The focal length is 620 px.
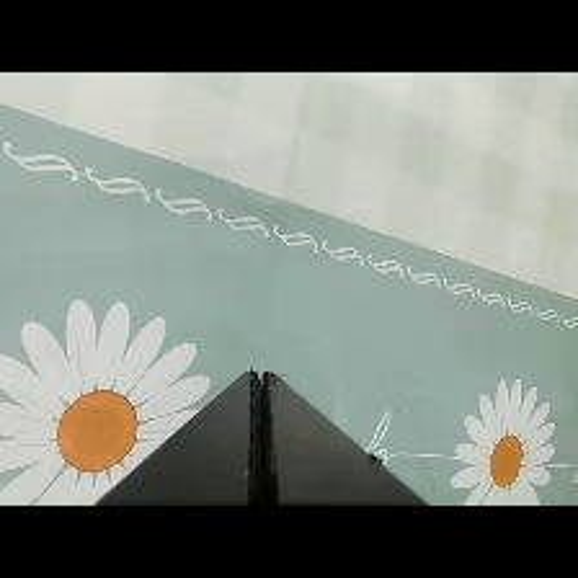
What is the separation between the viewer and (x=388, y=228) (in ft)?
1.236

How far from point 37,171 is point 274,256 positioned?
127 mm

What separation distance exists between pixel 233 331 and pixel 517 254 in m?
0.239

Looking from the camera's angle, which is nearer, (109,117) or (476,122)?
(109,117)

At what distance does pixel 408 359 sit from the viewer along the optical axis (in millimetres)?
393

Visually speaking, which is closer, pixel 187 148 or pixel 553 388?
pixel 187 148

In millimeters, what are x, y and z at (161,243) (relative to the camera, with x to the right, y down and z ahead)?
(-52, -26, 296)

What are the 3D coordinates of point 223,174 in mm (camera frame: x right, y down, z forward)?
(-23, -63, 313)

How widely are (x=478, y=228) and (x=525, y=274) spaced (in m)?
0.062

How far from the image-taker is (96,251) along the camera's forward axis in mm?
279

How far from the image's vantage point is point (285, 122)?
331 millimetres

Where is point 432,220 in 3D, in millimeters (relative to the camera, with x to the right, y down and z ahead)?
(104, -50, 397)

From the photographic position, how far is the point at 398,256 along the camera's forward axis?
15.06 inches

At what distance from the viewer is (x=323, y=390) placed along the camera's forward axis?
0.355 m

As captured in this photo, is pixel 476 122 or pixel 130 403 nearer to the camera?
pixel 130 403

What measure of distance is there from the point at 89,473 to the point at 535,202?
36.0 cm

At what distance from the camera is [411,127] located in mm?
382

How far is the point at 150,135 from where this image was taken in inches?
11.44

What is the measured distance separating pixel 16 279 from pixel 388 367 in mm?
223

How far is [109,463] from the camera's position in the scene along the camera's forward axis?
0.940ft
